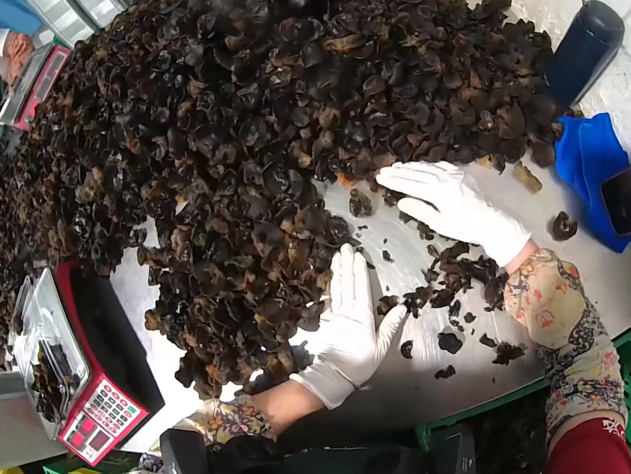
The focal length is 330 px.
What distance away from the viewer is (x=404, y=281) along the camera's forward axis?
0.38 metres

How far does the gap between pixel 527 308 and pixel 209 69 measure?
480 millimetres

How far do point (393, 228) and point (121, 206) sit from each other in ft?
1.46

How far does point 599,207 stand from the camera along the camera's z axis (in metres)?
0.30

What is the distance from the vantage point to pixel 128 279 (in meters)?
0.52

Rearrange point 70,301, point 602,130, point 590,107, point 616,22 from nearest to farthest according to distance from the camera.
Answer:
point 616,22 < point 602,130 < point 590,107 < point 70,301

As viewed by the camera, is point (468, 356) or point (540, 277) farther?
point (468, 356)

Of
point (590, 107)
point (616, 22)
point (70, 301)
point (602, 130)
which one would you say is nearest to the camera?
point (616, 22)

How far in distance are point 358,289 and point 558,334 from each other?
0.759 feet

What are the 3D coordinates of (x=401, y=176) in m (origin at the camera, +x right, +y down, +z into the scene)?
(0.101, -0.072, 0.374)

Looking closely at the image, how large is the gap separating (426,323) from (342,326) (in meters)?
0.10

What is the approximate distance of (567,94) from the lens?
330 millimetres

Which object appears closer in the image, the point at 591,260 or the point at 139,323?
the point at 591,260

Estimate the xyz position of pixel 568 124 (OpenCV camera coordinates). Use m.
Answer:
(0.323, -0.145, 0.311)

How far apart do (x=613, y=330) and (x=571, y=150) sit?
9.96 inches

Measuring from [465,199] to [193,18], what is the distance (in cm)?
39.9

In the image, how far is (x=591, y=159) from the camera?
294mm

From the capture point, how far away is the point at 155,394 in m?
0.44

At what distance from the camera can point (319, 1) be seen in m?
0.36

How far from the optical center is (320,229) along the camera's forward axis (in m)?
0.41

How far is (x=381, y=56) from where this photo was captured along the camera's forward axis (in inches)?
13.74

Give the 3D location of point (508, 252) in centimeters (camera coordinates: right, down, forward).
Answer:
(20.8, 1.8, 31.1)
